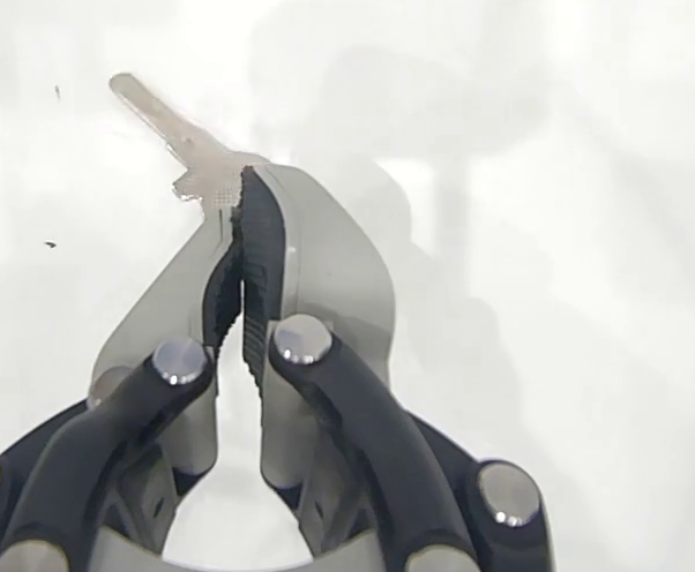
Question: Is the distance from the camera to pixel (632, 168) greater than the distance to pixel (249, 498)? (yes/no)
Answer: No

Question: Is the distance from the camera to pixel (386, 163) greater than the distance to pixel (457, 468)? (yes/no)
Answer: Yes

Question: Is the distance from the camera to pixel (23, 320) greater than the distance to pixel (282, 159)? (yes/no)
Answer: Yes

Question: How far is pixel (23, 320) away from pixel (457, 468), in cm? No need to be exact. Number only.
Answer: 15

